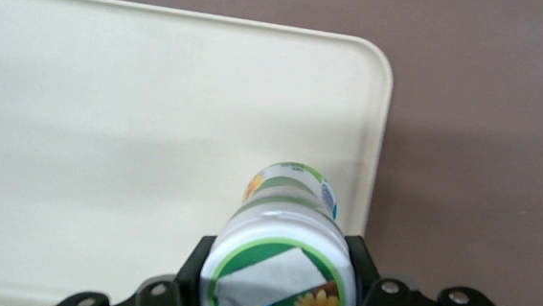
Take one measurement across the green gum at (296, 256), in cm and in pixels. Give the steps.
Real span ≈ 4.8 cm
Edges: (207, 256), (350, 256)
Span in the image = 350 - 207 = 143 px
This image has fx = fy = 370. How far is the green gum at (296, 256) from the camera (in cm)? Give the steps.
Distance = focal length · real span / span in the image = 370 · 4.8 / 143 = 12.4 cm
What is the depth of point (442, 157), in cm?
30.4
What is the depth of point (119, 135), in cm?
29.7
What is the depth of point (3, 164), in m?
0.300
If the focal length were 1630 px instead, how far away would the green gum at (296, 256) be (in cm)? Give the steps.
Distance = focal length · real span / span in the image = 1630 · 4.8 / 143 = 54.7 cm
